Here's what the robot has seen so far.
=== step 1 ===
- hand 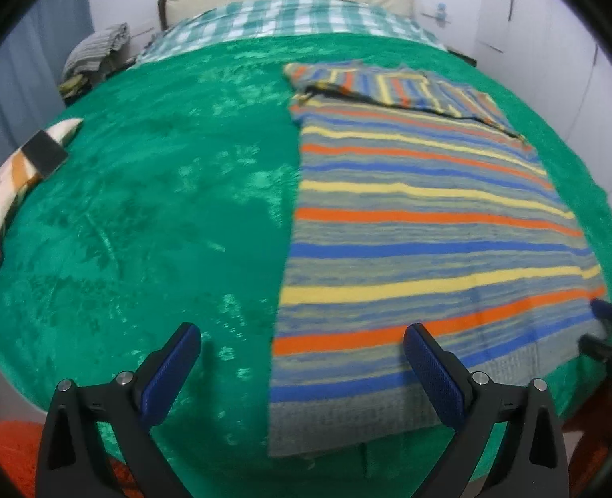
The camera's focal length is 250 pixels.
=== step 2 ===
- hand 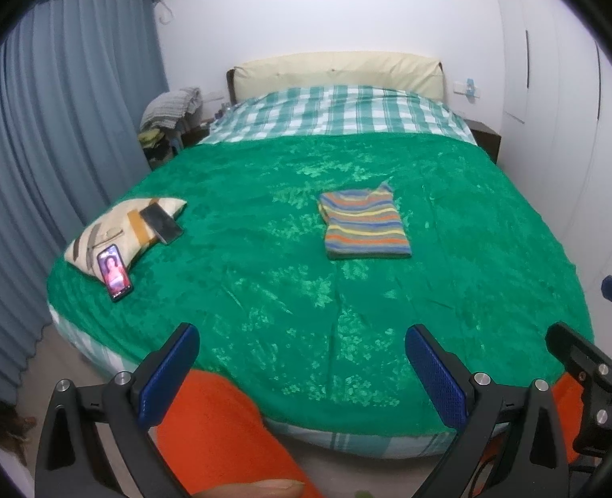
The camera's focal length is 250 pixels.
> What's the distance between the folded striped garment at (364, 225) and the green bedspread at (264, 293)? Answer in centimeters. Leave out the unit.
28
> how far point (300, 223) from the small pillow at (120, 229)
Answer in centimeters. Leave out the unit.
55
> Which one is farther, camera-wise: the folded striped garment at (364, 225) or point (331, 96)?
point (331, 96)
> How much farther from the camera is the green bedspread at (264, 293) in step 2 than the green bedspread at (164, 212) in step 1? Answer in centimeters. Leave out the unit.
29
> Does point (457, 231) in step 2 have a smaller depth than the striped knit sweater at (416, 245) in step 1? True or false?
false
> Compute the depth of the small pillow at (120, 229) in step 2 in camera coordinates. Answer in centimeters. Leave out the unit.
60
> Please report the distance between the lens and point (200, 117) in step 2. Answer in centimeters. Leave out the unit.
206
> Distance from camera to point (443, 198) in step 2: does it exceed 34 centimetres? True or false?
true
